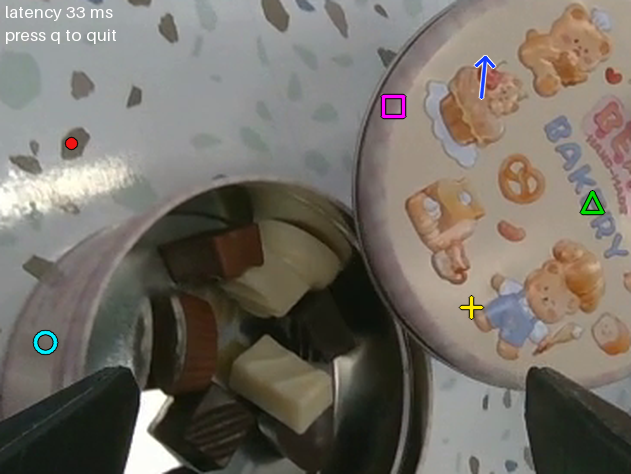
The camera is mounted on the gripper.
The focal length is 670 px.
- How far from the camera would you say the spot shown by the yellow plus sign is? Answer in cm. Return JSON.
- {"result_cm": 20.6}
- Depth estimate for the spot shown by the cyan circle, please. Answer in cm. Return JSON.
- {"result_cm": 19.2}
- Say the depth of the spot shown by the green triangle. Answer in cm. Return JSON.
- {"result_cm": 20.5}
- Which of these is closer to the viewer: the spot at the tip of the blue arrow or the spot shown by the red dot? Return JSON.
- {"result": "spot at the tip of the blue arrow"}
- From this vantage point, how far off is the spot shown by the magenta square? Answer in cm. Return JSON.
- {"result_cm": 20.3}
